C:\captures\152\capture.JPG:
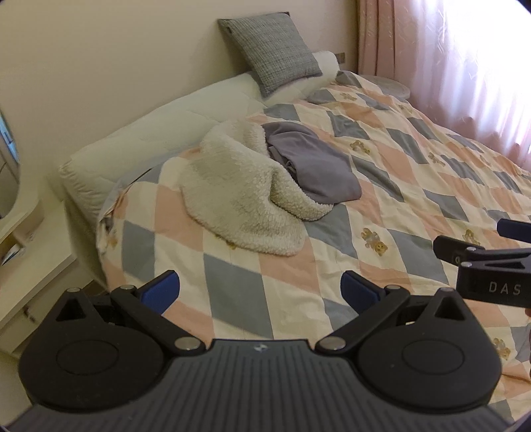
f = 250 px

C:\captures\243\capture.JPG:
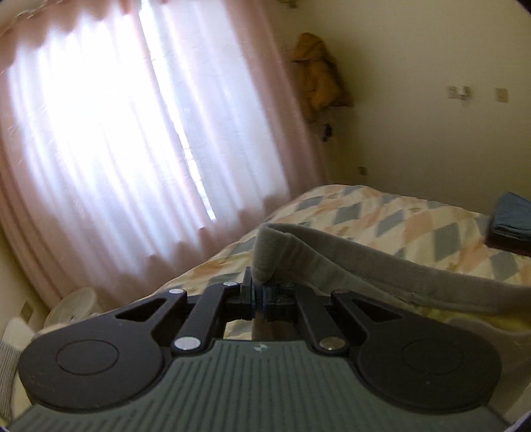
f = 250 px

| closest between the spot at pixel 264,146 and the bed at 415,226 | The bed at 415,226 |
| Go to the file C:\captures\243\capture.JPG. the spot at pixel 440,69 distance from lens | 119.0 cm |
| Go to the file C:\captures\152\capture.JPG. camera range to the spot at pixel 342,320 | 46.5 cm |
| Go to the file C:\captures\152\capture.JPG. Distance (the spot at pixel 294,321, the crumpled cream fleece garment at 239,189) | 31.7 cm |
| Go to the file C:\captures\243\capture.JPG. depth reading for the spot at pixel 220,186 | 186.3 cm |
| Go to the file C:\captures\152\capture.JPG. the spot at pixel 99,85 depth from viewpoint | 67.2 cm |
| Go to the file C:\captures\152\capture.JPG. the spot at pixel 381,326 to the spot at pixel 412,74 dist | 199.1 cm |
